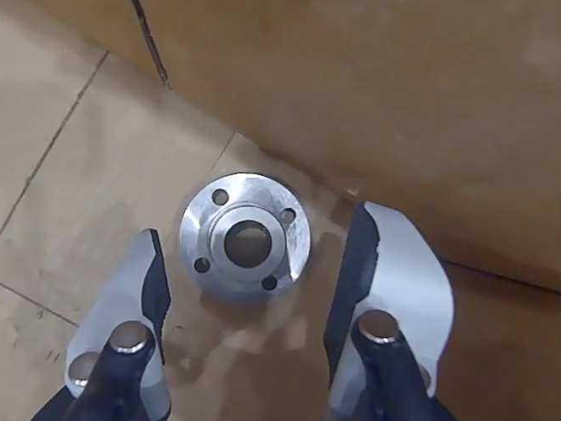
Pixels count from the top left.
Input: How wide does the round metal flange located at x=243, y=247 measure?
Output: 54 mm
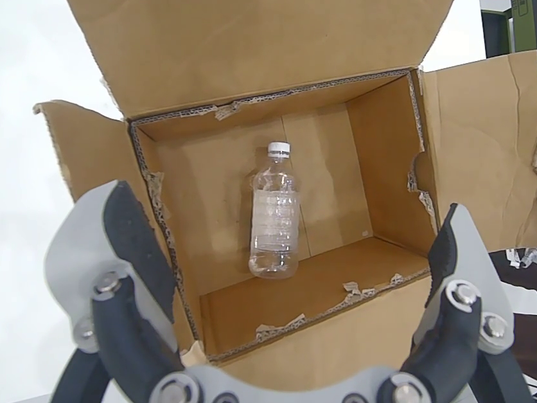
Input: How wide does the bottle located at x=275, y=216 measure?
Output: 62 mm
